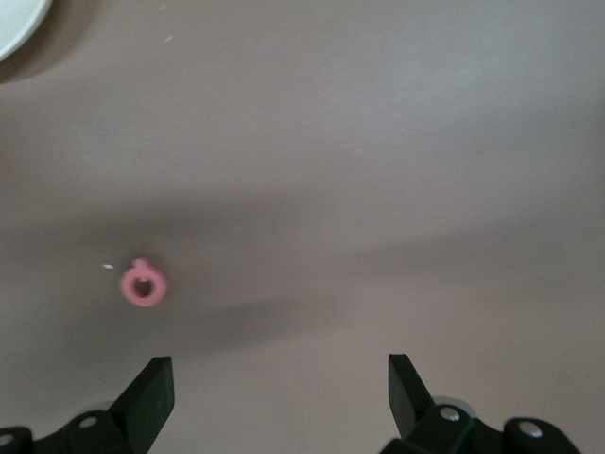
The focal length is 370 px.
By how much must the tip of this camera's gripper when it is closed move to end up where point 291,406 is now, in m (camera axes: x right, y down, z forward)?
(-0.001, 0.093, 0.150)

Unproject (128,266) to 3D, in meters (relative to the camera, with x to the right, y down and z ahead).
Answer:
(-0.139, 0.030, 0.286)

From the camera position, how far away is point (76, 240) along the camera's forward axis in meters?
0.282

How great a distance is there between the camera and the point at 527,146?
0.268 meters

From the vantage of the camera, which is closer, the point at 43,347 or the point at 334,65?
the point at 334,65

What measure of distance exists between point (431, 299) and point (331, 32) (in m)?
0.214

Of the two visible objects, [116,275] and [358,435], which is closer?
[116,275]

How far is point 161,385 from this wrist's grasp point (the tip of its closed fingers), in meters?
0.051

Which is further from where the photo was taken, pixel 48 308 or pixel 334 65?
pixel 48 308

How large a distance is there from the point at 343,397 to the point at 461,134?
233 mm

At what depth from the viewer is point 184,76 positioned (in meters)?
0.257

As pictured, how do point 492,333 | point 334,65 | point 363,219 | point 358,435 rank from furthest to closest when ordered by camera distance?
point 358,435 > point 492,333 > point 363,219 > point 334,65

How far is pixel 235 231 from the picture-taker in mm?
281

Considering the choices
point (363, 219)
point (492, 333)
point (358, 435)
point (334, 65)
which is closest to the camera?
point (334, 65)

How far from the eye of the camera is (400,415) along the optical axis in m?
0.129

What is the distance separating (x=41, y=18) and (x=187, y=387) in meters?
0.291

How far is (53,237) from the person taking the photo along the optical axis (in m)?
0.282

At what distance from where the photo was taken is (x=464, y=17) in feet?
0.821

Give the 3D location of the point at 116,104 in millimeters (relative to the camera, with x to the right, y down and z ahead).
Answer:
(-135, -89, 261)

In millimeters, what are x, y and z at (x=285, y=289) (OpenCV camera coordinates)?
(-15, 49, 291)

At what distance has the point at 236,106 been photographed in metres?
0.262

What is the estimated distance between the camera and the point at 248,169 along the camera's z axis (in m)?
0.271

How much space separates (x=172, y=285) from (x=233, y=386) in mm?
101

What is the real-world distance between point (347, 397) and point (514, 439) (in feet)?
0.783

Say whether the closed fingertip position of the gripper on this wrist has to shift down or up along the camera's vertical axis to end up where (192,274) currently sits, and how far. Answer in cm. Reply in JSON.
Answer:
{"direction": "up", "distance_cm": 2.3}

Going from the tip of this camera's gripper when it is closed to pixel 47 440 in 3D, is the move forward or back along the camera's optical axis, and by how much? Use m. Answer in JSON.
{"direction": "back", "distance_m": 0.061}

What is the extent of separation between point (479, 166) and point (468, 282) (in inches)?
3.58
